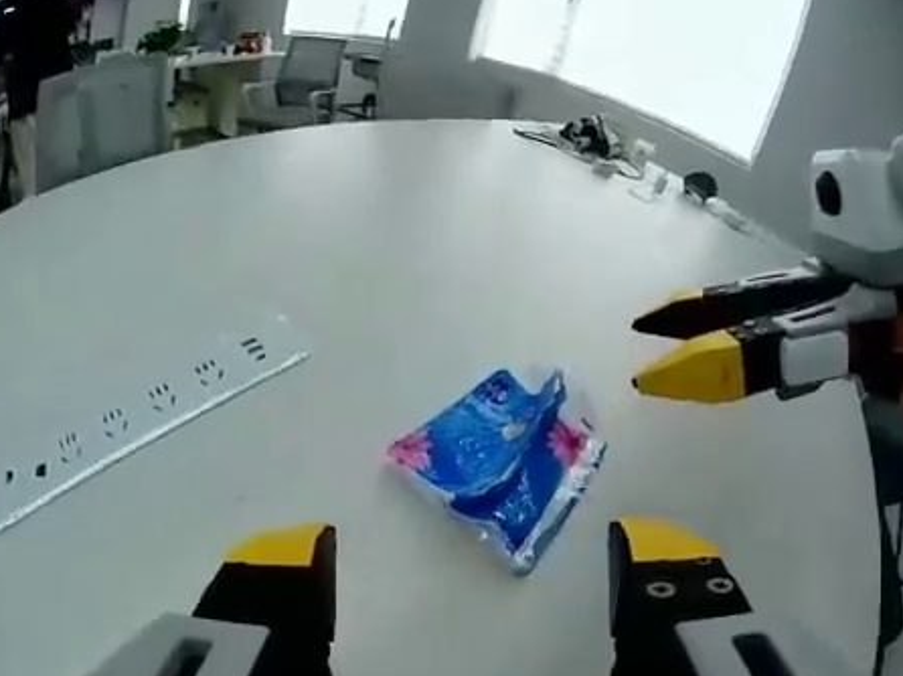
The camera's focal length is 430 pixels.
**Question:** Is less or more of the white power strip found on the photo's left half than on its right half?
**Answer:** more

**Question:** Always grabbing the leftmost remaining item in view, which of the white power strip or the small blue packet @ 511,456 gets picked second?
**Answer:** the small blue packet

